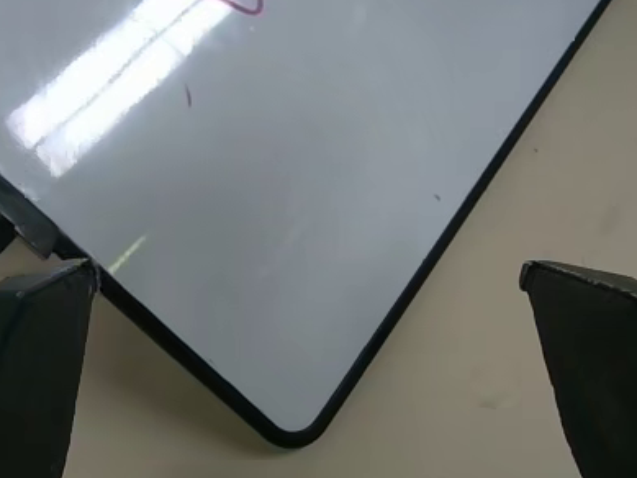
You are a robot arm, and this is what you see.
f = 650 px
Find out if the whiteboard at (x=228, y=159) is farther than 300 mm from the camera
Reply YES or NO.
NO.
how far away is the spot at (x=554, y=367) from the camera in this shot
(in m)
0.099 m.
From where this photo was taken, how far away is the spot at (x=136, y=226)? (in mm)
Approximately 153 mm.
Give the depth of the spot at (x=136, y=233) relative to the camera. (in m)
0.153 m from the camera.
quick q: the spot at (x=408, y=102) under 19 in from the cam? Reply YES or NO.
YES.
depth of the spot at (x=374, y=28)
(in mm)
Roughly 200 mm.
